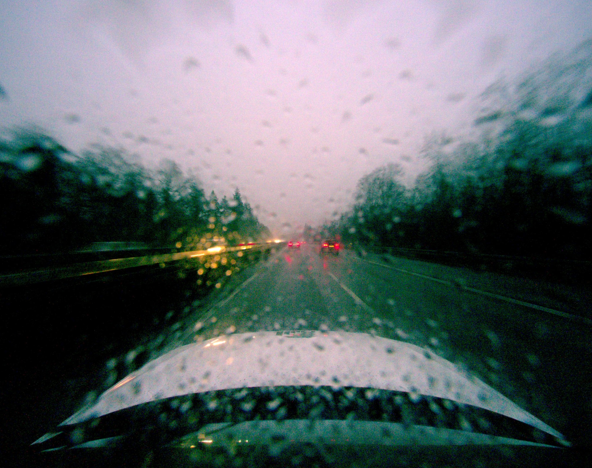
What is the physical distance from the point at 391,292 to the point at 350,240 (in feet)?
120

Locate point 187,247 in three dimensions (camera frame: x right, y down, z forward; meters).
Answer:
(-3.93, 0.48, 8.66)

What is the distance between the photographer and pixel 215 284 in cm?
838

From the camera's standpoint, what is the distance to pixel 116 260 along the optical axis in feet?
17.8

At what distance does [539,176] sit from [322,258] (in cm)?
3661

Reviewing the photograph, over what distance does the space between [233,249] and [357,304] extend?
11471mm

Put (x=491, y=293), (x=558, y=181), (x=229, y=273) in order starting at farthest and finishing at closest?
(x=558, y=181), (x=229, y=273), (x=491, y=293)

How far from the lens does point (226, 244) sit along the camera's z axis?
75.3 feet

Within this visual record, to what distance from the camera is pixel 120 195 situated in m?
43.0

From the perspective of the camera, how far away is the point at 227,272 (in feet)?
34.8

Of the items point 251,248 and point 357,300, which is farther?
point 251,248

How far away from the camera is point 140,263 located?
6.41m

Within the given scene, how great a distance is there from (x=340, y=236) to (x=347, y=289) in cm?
1723

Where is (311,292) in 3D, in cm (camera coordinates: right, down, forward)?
(44, 167, 688)

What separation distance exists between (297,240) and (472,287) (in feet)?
97.3

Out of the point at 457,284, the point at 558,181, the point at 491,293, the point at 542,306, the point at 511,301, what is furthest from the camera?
the point at 558,181

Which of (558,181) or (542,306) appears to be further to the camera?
(558,181)

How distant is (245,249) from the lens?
64.7 feet

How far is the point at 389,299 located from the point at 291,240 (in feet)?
101

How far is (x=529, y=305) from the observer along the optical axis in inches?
216

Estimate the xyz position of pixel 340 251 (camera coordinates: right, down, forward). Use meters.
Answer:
(4.52, 1.82, 24.49)

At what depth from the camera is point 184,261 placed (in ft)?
29.8
